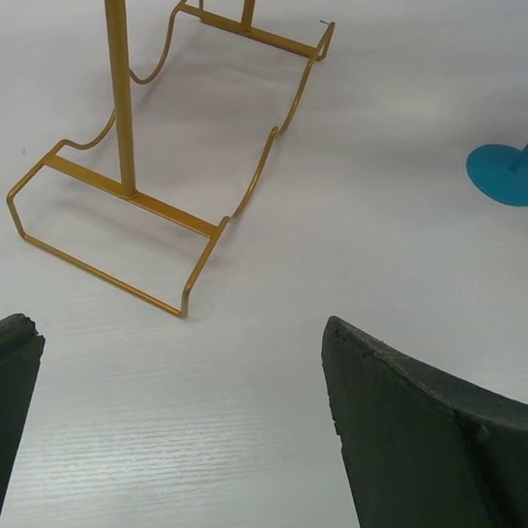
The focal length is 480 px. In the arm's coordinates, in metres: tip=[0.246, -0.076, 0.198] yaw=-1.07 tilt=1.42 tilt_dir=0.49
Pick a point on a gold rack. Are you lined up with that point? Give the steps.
Gold rack: pixel (123, 189)
Where the gripper would land, going straight down: (179, 442)
Gap right in the picture: about -0.044 m
Gap up in the picture: about 0.165 m
Picture right, in the arm's axes = (cos(yaw), sin(yaw)) = (cos(-1.07), sin(-1.07)) = (0.480, -0.877)
Picture up, in the arm's axes = (-sin(yaw), cos(yaw)) = (0.877, 0.480)
Move = gap right * picture right + gap up * picture up = -0.044 * (0.480, -0.877) + 0.165 * (0.877, 0.480) = (0.124, 0.118) m
Target = tip + move = (0.246, -0.076) + (0.124, 0.118) = (0.370, 0.042) m
Distance to move = sqrt(0.124^2 + 0.118^2) = 0.171 m
Lined up (within 0.02 m)? 0.171 >= 0.02, so no
